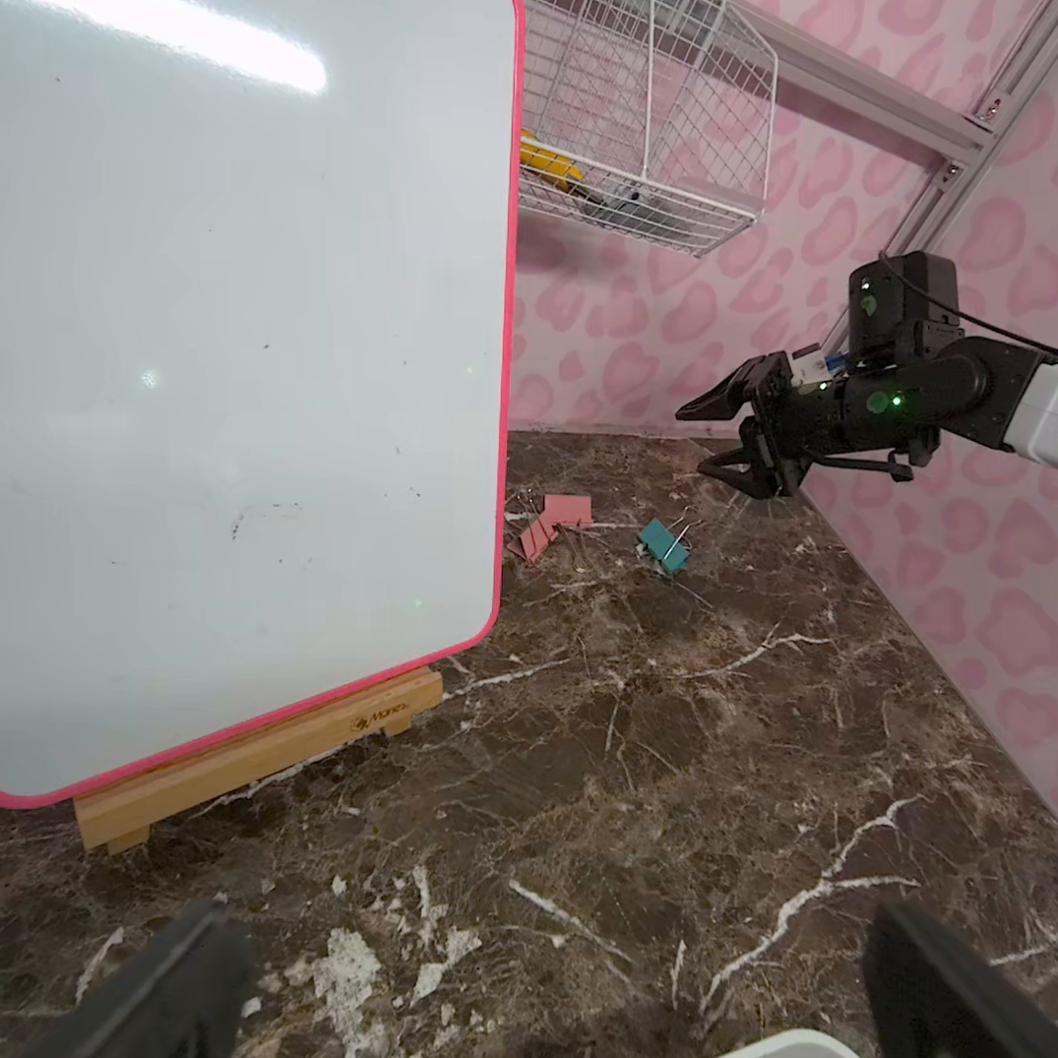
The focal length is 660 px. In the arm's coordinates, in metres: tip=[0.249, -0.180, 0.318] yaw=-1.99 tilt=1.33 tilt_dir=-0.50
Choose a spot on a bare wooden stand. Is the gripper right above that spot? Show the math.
Bare wooden stand: pixel (114, 813)
Going straight down, the gripper lands: below the picture
Gap right in the picture ≈ -0.133 m
Gap up in the picture ≈ 0.116 m
Picture right, in the arm's axes = (cos(yaw), sin(yaw)) = (cos(-1.99), sin(-1.99)) = (-0.407, -0.913)
Picture up, in the arm's axes = (-sin(yaw), cos(yaw)) = (0.913, -0.407)
Move = gap right × picture right + gap up × picture up = -0.133 × (-0.407, -0.913) + 0.116 × (0.913, -0.407) = (0.160, 0.074) m
Goal = tip + move = (0.249, -0.180) + (0.160, 0.074) = (0.409, -0.106) m
Length of the move = √(0.160² + 0.074²) = 0.176 m
Lined up (within 0.02 m)? 0.176 ≥ 0.02, so no
